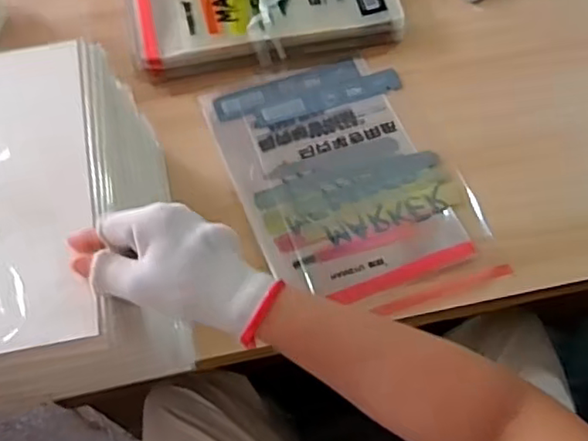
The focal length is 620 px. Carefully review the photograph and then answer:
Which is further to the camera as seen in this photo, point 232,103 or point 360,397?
point 232,103

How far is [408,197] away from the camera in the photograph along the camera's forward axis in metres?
0.695

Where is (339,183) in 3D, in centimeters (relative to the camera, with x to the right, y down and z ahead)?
(5.2, -4.2, 70.6)

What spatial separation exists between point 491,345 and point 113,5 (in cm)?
66.6

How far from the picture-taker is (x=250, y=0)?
0.798 meters

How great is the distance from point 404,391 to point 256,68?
50.2 centimetres

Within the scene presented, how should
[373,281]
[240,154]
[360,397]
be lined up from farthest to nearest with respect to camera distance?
[240,154]
[373,281]
[360,397]

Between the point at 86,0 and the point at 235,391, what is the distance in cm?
56.9

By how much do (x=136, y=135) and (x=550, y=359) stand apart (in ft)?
1.730

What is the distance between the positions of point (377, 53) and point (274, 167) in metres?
0.213

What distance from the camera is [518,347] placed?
708 mm

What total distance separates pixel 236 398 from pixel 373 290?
0.744ft

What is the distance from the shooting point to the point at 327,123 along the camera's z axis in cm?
74.7

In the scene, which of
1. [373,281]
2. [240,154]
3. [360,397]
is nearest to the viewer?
[360,397]

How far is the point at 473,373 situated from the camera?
1.290 ft

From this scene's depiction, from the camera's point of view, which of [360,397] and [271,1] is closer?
[360,397]

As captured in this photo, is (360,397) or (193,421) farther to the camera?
(193,421)

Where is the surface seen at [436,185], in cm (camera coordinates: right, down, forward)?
(16.1, -3.8, 69.6)

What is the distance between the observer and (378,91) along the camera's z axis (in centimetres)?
77.0

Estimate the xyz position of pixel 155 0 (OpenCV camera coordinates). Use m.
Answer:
(-0.174, -0.276, 0.796)

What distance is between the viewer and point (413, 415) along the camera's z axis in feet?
1.302

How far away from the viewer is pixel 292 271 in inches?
25.65

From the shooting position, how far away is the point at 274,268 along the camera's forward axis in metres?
0.654
